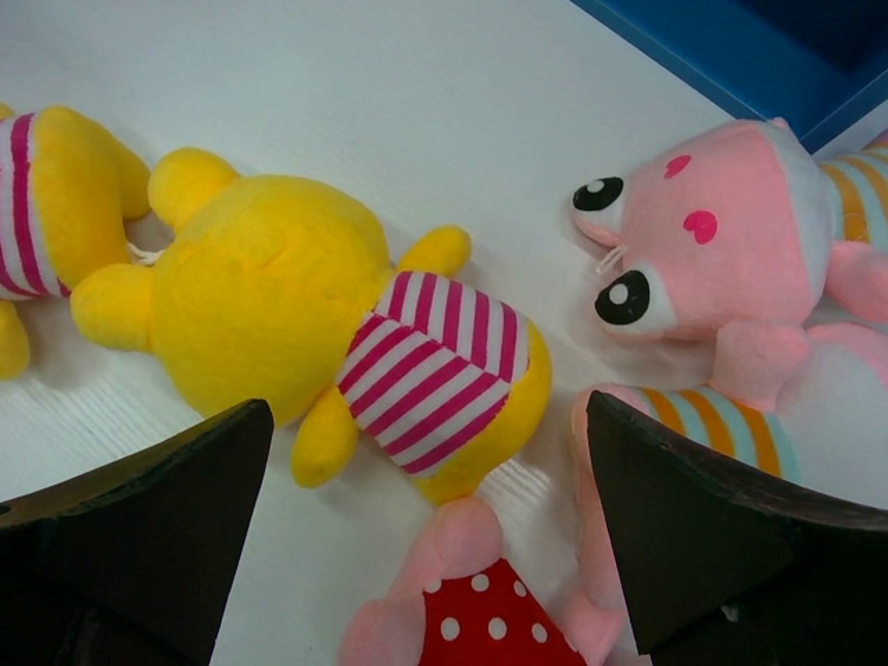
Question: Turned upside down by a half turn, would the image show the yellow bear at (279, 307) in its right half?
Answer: yes

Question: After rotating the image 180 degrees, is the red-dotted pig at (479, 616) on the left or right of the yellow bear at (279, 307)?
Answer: left

